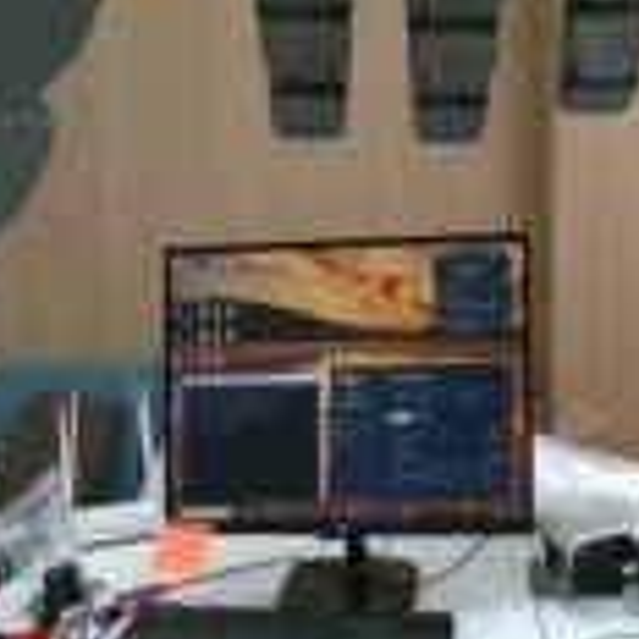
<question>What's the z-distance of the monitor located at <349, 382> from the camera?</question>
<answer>about 1.06 meters</answer>
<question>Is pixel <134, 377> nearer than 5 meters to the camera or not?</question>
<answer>yes</answer>
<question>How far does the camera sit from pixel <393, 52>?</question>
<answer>about 2.67 meters</answer>
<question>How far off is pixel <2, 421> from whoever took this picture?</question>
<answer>about 2.52 meters</answer>
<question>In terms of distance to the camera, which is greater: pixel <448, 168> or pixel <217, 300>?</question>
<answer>pixel <448, 168></answer>
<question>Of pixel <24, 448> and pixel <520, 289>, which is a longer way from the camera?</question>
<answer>pixel <24, 448></answer>
